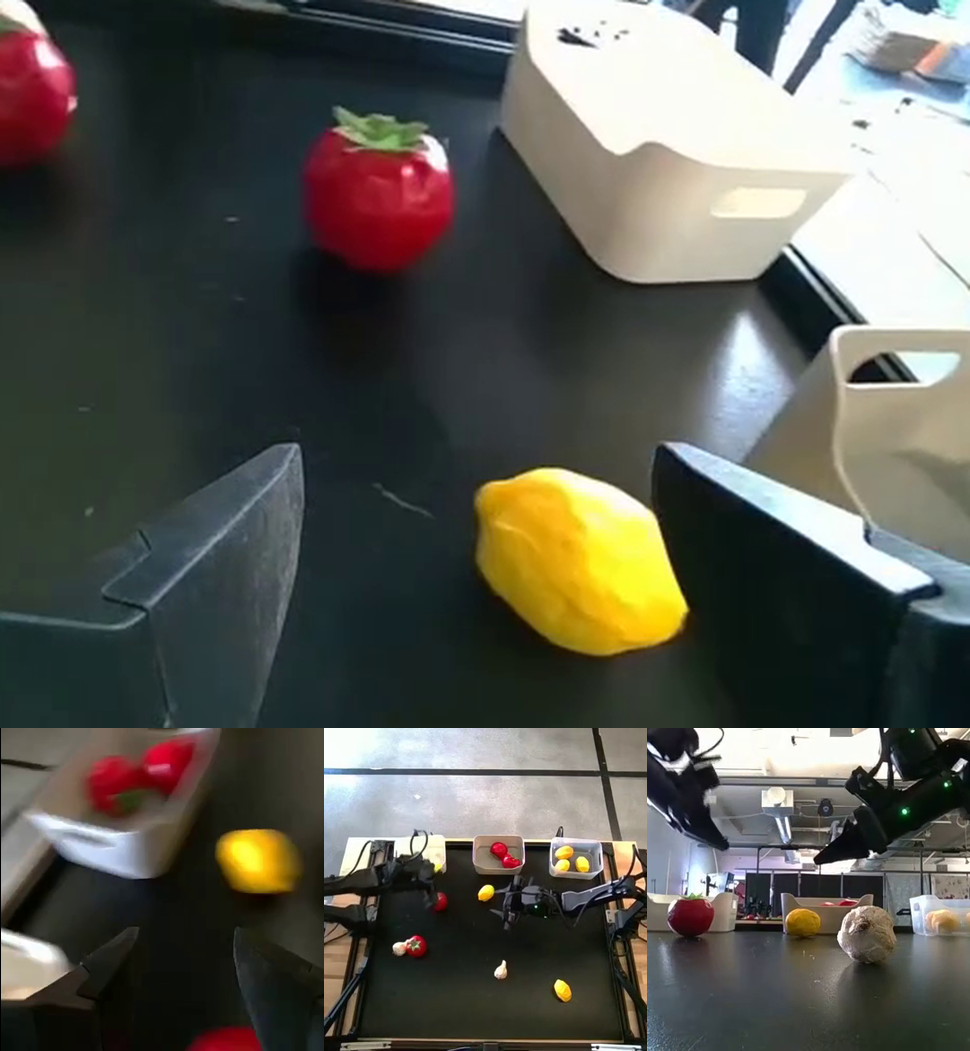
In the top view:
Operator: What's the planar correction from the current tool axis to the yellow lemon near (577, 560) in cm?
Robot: It needs 3.2 centimetres right and 6.6 centimetres down.
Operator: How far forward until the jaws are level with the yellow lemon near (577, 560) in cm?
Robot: About 6.3 centimetres, forward only.
